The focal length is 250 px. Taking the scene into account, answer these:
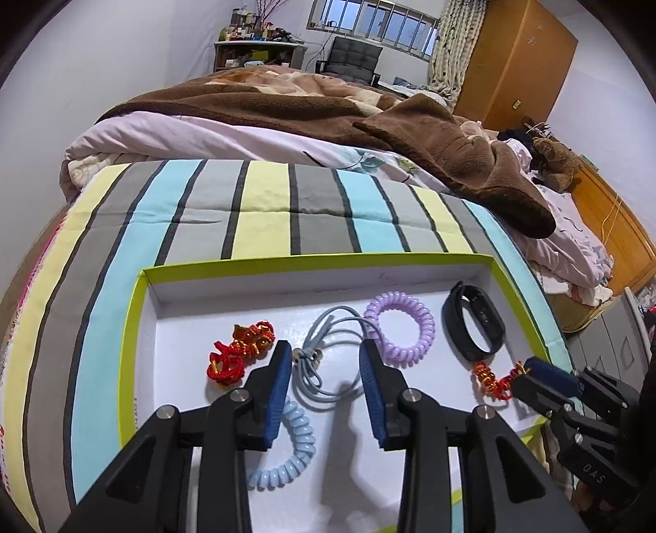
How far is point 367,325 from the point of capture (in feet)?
0.51

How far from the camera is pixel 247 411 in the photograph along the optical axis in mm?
73

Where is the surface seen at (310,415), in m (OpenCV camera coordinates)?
(-0.007, 0.071, 0.121)

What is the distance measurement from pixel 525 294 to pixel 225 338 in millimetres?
315

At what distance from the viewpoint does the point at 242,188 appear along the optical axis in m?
0.22

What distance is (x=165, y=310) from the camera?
5.31 inches

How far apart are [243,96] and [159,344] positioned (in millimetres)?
574

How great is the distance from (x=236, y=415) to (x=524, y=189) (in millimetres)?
600

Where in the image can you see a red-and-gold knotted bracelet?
(240,357)

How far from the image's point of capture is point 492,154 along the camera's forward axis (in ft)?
1.47

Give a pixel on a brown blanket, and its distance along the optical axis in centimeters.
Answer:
(431, 135), 50.3 centimeters

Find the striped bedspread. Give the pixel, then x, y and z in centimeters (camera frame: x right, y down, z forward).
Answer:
[267,209], at (-4.9, -6.3, 20.9)

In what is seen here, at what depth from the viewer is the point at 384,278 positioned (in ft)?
0.58

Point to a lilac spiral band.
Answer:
(400,328)

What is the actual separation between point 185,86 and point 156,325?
640 millimetres

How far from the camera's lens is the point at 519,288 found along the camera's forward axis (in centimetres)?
23.8

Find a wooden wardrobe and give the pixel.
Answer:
(517,62)

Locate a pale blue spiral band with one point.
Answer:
(293, 451)

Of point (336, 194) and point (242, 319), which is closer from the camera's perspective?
point (242, 319)

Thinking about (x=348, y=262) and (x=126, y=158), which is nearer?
(x=348, y=262)

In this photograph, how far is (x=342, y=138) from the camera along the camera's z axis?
1.542 feet

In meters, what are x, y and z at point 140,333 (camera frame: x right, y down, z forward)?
(-0.098, 0.027, 0.107)

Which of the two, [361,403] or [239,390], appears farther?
[361,403]
